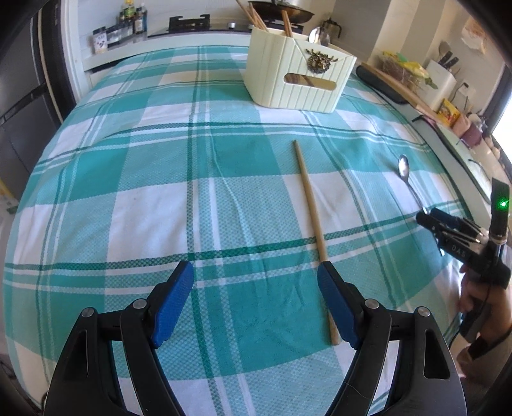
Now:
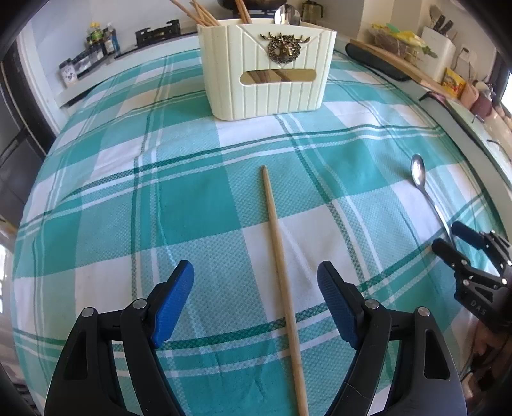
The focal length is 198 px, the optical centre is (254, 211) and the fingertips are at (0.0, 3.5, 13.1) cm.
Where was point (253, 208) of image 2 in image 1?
[289, 164]
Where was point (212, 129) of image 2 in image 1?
[253, 109]
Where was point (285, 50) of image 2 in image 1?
[320, 64]
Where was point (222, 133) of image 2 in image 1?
[262, 113]
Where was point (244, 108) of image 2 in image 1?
[280, 100]
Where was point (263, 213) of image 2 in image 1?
[296, 168]
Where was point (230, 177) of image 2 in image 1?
[271, 142]
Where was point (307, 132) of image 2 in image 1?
[324, 126]
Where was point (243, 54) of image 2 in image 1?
[290, 60]
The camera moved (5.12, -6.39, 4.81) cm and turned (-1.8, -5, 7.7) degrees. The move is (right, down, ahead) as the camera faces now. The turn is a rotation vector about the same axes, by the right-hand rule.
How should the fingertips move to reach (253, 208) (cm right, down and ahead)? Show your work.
Match in image 1: (289, 164)
Lens distortion: small
With the camera's turn undone = (289, 164) rotated by (1.8, 5, -7.7) degrees = (300, 151)
Parallax in y = 151 - 208 = -57 px
Pixels from centre = 151 - 211 = -60 px
Depth = (focal length · move down - pixels from centre · move ahead) / parallax = (198 · (-6.39) - (-60) · 4.81) / (-57) = (-1265.22 - (-288.6)) / (-57) = -976.62 / (-57) = 17.1 cm
Right of the camera = (x - centre x) · depth / focal length = (253 - 254) · 17.1 / 198 = -0.1 cm
Down from the camera = (y - centre y) · depth / focal length = (208 - 211) · 17.1 / 198 = -0.3 cm
From the fingertips = (right, down, depth) - fingertips = (-0.1, -0.3, 17.1) - (0.0, 3.5, 13.1) = (-0.1, -3.8, 4.0) cm
Between the fingers? no
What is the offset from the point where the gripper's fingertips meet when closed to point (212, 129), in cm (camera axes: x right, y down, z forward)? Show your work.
Match in image 1: (253, 109)
Lens distortion: small
With the camera's turn undone = (253, 109) rotated by (1.8, 5, -7.7) degrees = (256, 101)
Parallax in x = 256 - 212 = 44 px
Pixels from centre = 256 - 254 = 2 px
Depth = (focal length · move right - pixels from centre · move ahead) / parallax = (198 · 5.12 - 2 · 4.81) / 44 = (1013.76 - 9.62) / 44 = 1004.14 / 44 = 22.8 cm
Right of the camera ≈ -5.2 cm
Down from the camera ≈ -10.3 cm
From the fingertips = (right, down, depth) - fingertips = (-5.2, -10.3, 22.8) - (0.0, 3.5, 13.1) = (-5.2, -13.8, 9.7) cm
Between the fingers? no
